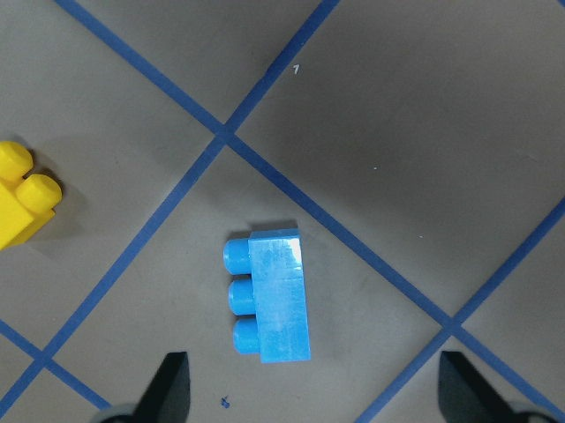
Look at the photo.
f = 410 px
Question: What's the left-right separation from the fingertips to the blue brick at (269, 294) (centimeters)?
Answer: 2.4 centimeters left

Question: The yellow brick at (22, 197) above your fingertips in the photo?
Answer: yes

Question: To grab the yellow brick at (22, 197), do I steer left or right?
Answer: left

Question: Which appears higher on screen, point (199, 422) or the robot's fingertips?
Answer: the robot's fingertips

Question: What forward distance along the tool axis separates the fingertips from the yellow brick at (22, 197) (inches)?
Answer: approx. 5.4 inches

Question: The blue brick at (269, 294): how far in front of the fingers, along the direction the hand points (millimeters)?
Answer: approx. 136 millimeters

